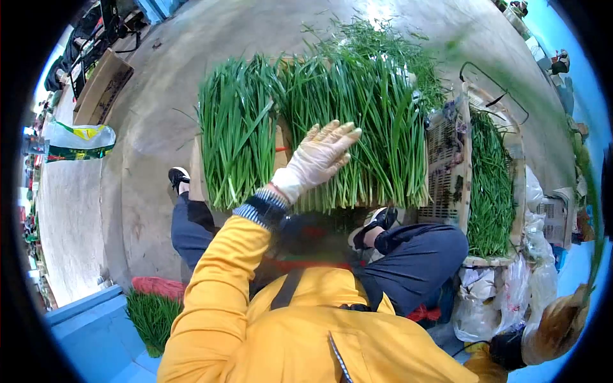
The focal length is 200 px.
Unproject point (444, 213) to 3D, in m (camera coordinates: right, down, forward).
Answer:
(0.452, 0.077, 0.603)

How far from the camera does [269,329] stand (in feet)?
0.567

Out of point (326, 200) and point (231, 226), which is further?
point (326, 200)

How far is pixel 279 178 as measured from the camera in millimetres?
328

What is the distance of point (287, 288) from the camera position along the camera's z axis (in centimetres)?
32.3

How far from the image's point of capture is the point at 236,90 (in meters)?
0.407

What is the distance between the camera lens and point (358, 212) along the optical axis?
80.8cm

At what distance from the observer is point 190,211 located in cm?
51.4

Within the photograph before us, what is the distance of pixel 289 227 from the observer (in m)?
0.774

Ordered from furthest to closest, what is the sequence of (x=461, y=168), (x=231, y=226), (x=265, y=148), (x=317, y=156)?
(x=461, y=168) > (x=265, y=148) > (x=317, y=156) > (x=231, y=226)

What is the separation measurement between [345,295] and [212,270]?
218 mm

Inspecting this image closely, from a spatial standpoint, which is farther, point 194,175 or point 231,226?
point 194,175

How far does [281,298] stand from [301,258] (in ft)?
1.575

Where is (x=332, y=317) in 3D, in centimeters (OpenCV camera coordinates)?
(1.6, 15.2, 20.2)

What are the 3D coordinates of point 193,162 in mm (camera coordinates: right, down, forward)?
(-326, -76, 433)

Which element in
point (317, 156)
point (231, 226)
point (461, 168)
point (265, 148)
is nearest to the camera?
point (231, 226)

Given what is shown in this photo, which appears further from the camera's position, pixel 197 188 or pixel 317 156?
pixel 197 188

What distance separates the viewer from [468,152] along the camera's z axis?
490mm

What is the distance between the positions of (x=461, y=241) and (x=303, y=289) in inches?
15.11

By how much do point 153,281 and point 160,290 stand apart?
0.067 metres

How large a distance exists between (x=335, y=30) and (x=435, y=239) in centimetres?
119.3

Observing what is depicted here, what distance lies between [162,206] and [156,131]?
42.7 centimetres

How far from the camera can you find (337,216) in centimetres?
79.5
